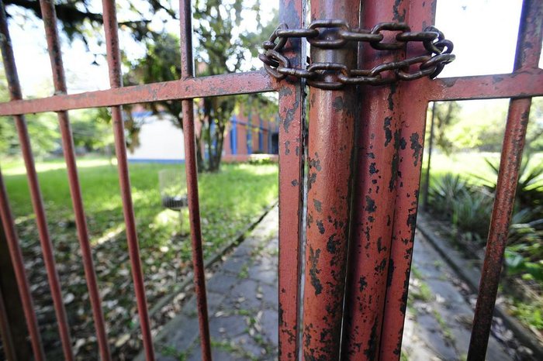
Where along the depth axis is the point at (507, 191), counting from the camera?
34.5cm

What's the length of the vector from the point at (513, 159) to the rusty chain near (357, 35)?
22.0cm

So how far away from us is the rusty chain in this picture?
32.7cm

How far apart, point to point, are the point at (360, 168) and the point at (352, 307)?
16.8cm

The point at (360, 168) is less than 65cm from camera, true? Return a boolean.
true

